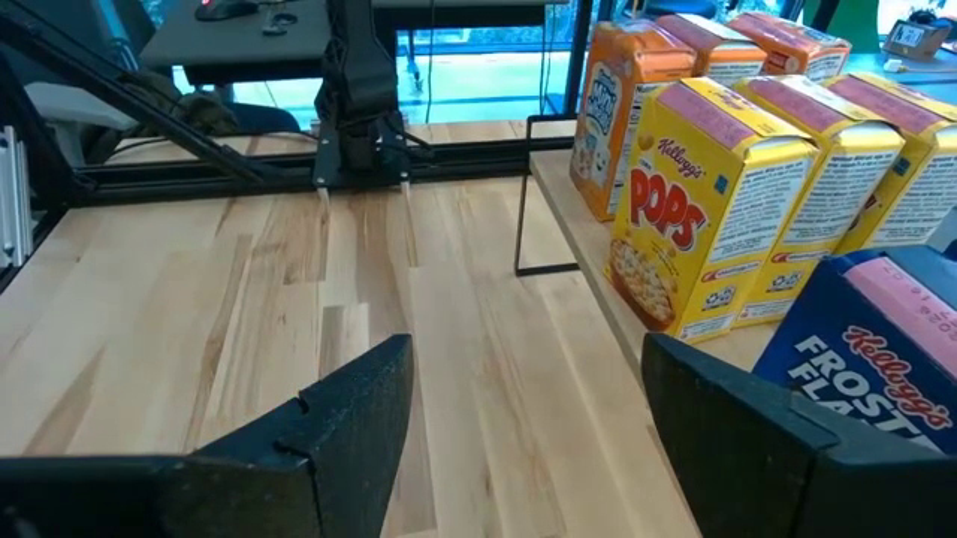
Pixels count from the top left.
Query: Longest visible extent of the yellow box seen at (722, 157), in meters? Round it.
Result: 0.12 meters
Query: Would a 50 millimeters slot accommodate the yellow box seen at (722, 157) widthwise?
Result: No
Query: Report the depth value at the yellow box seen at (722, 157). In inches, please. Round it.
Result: 8 inches
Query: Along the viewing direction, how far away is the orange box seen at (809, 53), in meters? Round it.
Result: 0.30 meters
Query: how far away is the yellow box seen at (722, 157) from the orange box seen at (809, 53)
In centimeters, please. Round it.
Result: 17 centimeters
